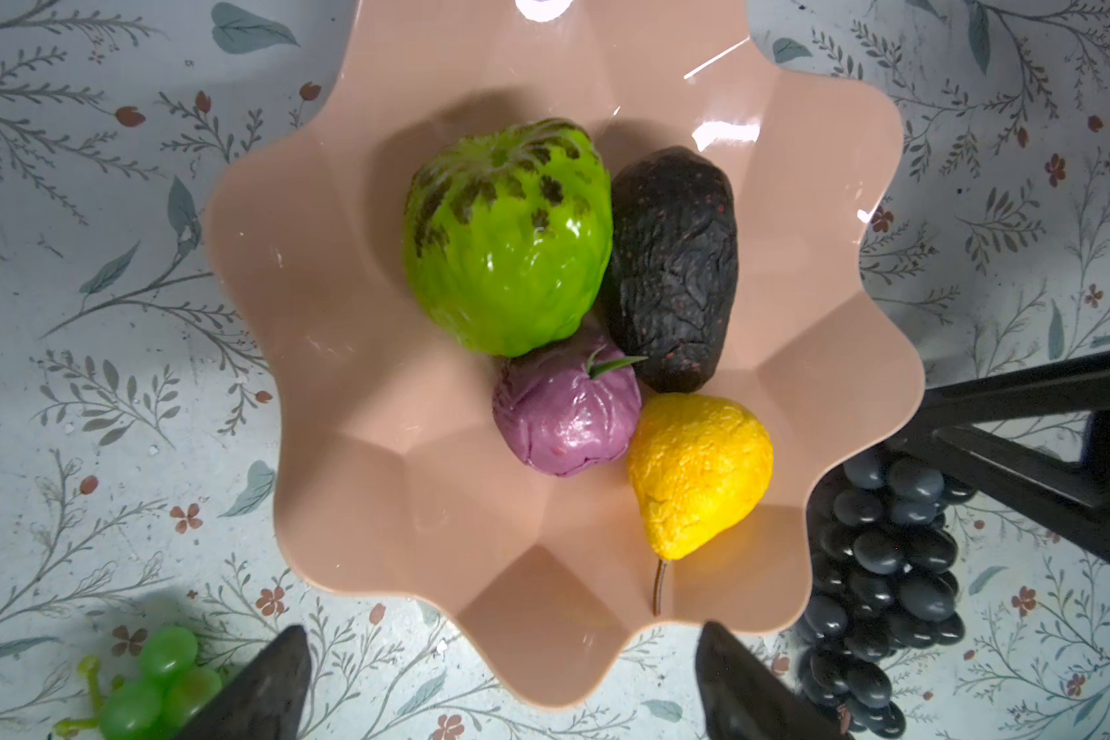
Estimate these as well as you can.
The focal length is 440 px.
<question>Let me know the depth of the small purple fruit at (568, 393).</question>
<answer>0.158 meters</answer>
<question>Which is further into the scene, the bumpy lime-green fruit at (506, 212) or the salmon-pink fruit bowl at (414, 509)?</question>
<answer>the salmon-pink fruit bowl</answer>
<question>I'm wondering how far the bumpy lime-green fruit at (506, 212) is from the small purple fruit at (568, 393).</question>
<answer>0.062 meters</answer>
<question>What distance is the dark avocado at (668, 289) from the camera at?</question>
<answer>0.163 meters</answer>
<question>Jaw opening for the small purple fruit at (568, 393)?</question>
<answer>0.055 meters</answer>
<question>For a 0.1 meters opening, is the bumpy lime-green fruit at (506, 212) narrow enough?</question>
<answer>yes</answer>
